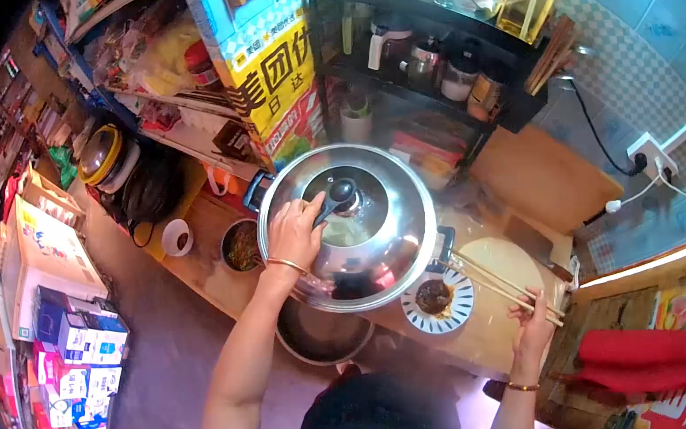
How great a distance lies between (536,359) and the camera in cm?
29.2

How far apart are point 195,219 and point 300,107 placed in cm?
78.2

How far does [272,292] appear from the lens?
33.9 cm

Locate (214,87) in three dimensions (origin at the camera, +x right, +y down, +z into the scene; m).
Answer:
(-0.267, -0.261, 0.468)

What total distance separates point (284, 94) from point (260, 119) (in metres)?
0.082

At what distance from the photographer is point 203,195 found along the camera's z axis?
1.137 m

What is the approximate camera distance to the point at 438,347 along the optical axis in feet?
2.188

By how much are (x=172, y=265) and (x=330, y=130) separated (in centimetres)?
89.3

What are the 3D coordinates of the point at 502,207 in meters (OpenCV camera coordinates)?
(0.505, -0.030, 0.762)

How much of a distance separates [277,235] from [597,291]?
3.714ft

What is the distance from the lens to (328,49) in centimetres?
55.3

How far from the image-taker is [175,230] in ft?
3.283

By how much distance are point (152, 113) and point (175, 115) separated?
11.0 centimetres

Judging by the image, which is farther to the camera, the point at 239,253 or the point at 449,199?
the point at 239,253

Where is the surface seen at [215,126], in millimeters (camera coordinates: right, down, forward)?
(-466, -324, 877)

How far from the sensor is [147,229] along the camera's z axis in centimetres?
109.7

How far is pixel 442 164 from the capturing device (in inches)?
26.93

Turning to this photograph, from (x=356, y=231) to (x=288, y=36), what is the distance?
45.0 cm

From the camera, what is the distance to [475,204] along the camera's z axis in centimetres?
76.6
